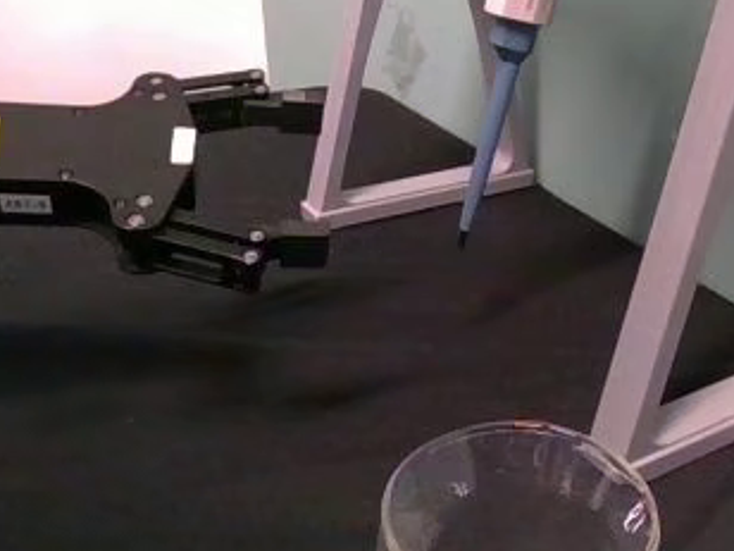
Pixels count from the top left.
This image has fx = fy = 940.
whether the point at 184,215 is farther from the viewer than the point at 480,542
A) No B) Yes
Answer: B)
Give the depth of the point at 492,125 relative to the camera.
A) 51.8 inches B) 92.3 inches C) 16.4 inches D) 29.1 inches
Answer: C)
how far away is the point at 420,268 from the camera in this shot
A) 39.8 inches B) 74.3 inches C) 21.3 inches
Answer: C)
